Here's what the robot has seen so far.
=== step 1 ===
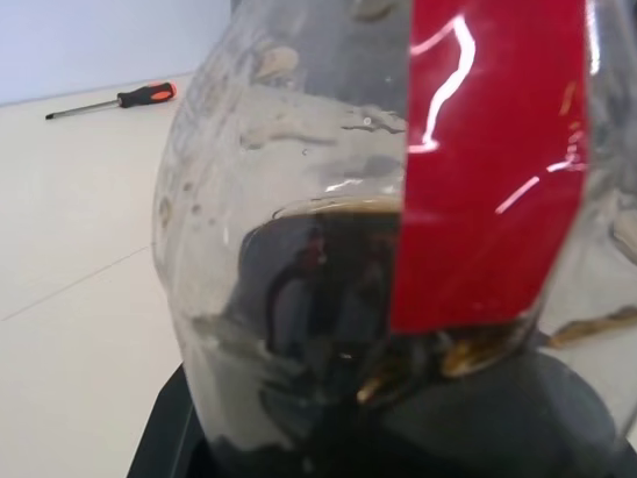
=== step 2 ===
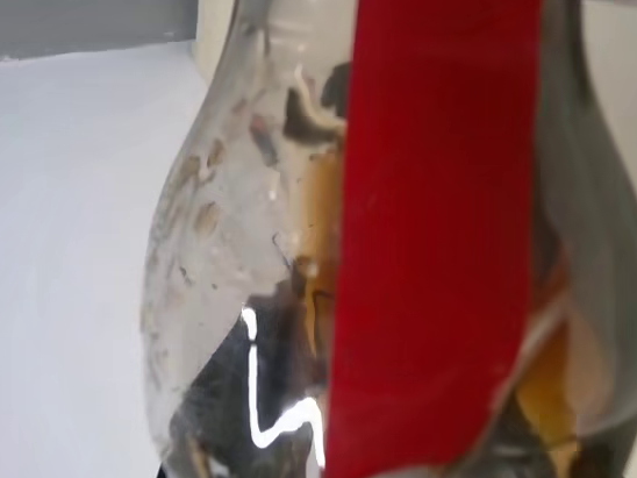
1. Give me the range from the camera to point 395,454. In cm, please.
7.0 centimetres
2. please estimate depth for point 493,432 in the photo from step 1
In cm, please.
7.1 centimetres
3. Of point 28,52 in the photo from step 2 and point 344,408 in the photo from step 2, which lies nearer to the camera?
Point 344,408 in the photo from step 2
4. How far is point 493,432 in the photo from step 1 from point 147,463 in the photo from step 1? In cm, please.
5.3 centimetres
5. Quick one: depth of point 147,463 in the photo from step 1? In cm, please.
6.6 centimetres
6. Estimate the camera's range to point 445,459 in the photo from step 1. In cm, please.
6.5 centimetres
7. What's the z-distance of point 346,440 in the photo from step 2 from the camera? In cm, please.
7.1 centimetres
